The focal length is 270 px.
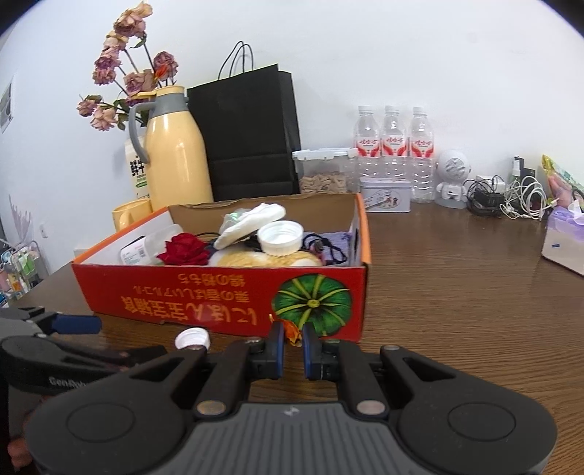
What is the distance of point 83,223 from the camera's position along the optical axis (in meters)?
0.964

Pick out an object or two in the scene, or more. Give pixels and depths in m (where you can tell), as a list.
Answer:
- red cardboard box [219,292]: 0.205 m
- tissue pack [566,238]
- large white lid [279,238]: 0.237 m
- tin [387,195]: 0.499 m
- small white bottle cap [192,338]
- black paper bag [248,132]: 0.534 m

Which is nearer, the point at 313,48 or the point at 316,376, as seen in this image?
the point at 316,376

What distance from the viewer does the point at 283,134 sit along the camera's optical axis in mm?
510

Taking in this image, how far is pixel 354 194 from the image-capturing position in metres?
0.368

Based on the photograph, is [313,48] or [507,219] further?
[313,48]

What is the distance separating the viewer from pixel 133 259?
1.005 feet

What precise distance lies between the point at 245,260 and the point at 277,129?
390mm

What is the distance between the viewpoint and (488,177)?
497 mm

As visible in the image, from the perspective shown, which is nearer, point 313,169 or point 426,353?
point 426,353

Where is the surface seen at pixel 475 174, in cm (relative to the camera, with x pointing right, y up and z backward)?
(44.9, 22.0, -53.2)

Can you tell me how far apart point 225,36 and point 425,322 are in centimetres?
78.1

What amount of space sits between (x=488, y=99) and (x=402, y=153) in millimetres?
293

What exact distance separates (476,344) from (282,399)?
0.161 meters

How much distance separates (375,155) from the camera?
1.784 ft

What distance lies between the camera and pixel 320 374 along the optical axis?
9.1 centimetres

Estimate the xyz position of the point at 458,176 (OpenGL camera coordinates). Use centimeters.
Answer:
(36.7, 19.4, -50.0)

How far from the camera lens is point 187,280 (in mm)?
206
